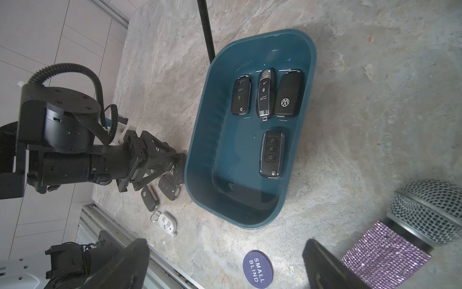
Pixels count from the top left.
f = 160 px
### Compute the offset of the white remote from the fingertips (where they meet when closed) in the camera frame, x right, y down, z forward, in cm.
(-13.0, 10.3, 27.0)

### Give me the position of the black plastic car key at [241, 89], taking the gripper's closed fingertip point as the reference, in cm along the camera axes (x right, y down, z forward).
(2.9, -15.4, 19.8)

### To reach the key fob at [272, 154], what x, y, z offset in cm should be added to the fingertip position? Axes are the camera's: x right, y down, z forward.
(7.0, -4.5, 14.7)

